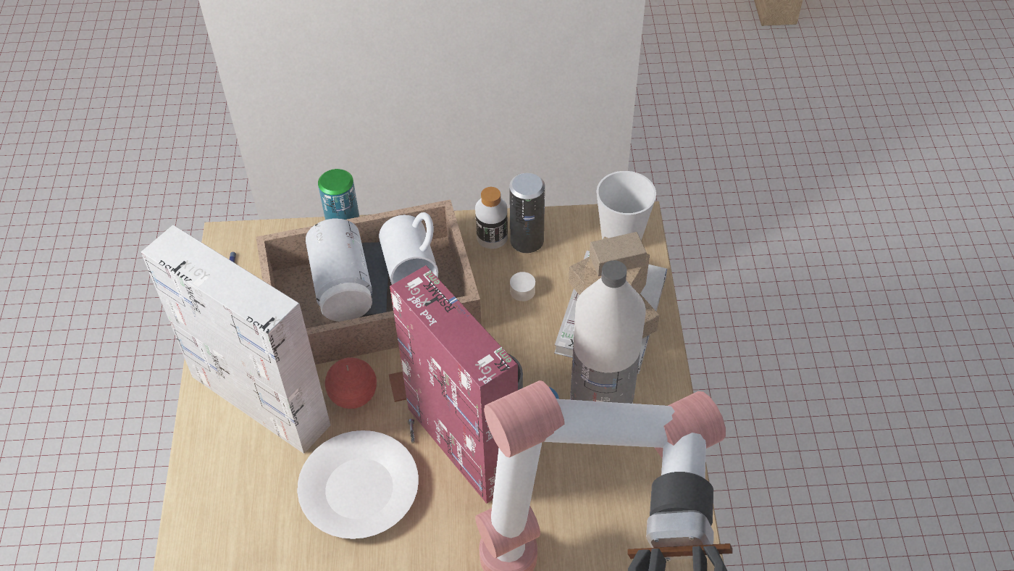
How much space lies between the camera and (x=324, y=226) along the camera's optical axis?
5.477 feet

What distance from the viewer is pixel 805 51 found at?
333.9 centimetres

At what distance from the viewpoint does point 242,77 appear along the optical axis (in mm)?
2057

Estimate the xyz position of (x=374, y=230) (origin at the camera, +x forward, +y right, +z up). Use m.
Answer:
(1.760, -0.204, 0.084)

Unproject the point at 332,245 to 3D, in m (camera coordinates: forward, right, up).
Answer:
(1.646, -0.252, 0.058)

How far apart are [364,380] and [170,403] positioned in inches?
47.01

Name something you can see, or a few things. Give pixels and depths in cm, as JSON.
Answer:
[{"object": "can", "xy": [526, 212], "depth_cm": 171.3}]

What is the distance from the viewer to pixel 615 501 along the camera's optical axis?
1527mm

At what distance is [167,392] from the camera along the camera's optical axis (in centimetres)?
263.8

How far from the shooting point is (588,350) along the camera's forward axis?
1.445 meters

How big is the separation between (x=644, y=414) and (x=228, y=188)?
2.106 m

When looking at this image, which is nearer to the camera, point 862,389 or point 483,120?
point 483,120

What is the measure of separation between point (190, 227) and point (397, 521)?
65.67 inches

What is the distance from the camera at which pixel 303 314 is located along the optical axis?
1722 millimetres

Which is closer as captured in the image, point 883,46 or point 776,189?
point 776,189

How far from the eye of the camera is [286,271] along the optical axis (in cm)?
177.3

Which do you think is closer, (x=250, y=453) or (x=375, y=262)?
(x=250, y=453)

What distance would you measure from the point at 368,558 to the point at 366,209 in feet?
3.325
